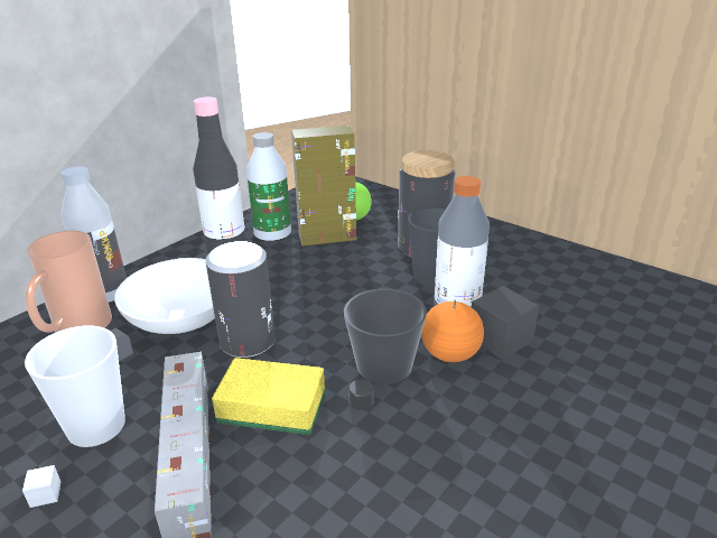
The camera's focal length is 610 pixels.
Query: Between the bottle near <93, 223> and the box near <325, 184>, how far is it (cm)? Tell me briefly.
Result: Approximately 31.8 centimetres.
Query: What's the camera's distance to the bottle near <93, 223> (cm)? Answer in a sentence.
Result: The depth is 75.0 centimetres.
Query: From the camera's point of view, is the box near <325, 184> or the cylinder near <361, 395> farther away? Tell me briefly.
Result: the box
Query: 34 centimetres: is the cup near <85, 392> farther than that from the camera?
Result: yes
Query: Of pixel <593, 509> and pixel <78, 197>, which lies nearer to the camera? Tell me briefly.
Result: Pixel <593, 509>, it seems.
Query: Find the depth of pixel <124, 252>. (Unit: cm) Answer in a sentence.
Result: I'd say 119.7 centimetres.
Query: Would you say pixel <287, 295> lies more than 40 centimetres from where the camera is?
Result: yes
